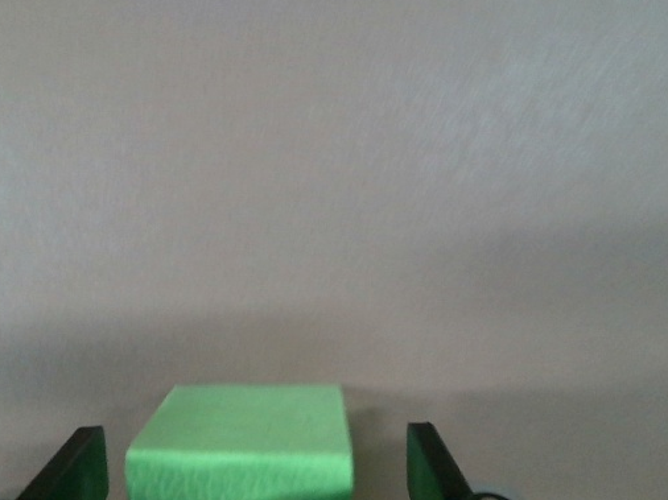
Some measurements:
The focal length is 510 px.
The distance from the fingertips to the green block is 1.5in.
